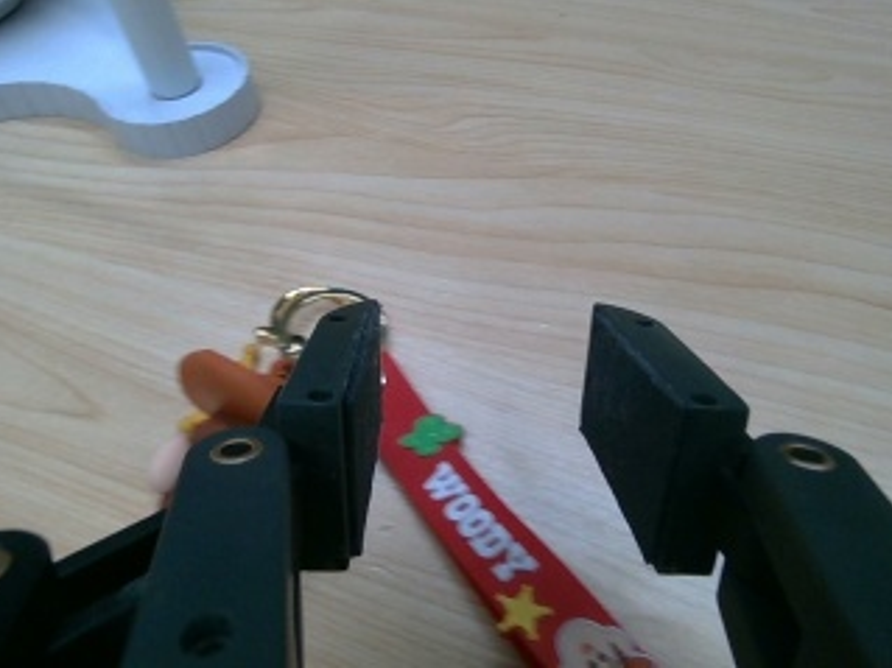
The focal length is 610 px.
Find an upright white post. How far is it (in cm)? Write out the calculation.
Position in the image: (160, 46)
Opposite edges: (135, 52), (181, 31)
Size in the image = sqrt((181 - 135)^2 + (52 - 31)^2) = 51 px
Actual size ≈ 1.8 cm
Distance = focal length * actual size / size in the image = 610 * 1.8 / 51 = 21.5 cm
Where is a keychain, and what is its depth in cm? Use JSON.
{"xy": [459, 501], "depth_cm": 13.6}
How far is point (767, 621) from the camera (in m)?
0.065
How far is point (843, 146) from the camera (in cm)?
21.7
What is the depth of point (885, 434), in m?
0.148
